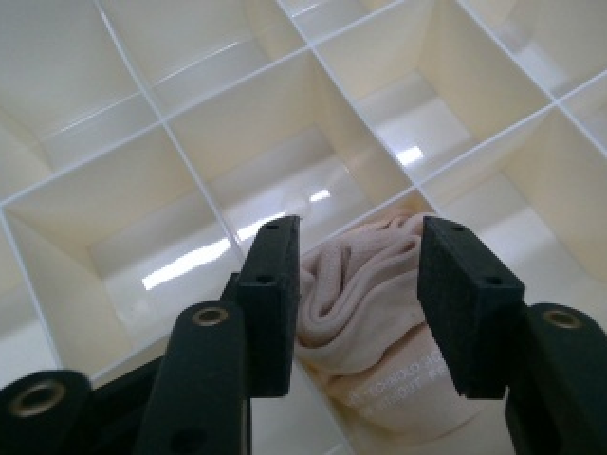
Range to point (x=575, y=258)? Use centimetres.

about 16.1cm

Tell me the distance from the viewpoint to the rolled beige cloth near (x=365, y=304). Use centimetres.

about 11.0cm

How far into the scene is the box near (x=202, y=122), counting from the camera? Use centimetres.

about 14.7cm

Do you think point (x=351, y=302) or point (x=547, y=42) is closer to the camera?

point (x=351, y=302)

In this picture, how far from the camera is point (x=552, y=218)? Use centimetres.

about 16.1cm

